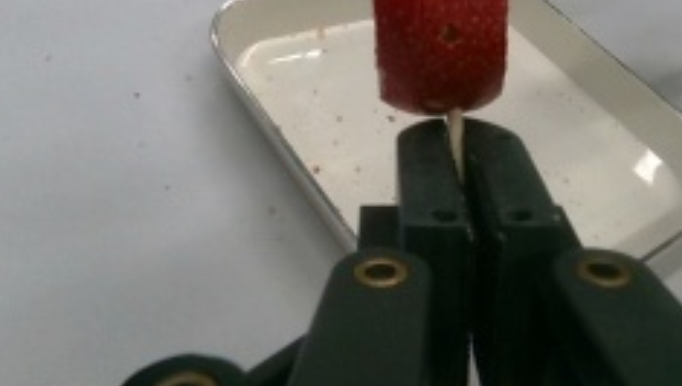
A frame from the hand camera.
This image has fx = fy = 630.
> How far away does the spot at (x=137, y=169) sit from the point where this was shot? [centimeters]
18.8 centimeters
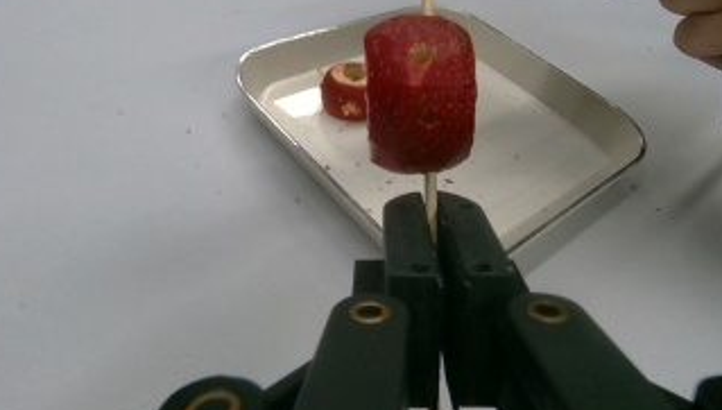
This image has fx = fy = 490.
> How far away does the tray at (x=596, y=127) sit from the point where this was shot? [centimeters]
24.2 centimeters
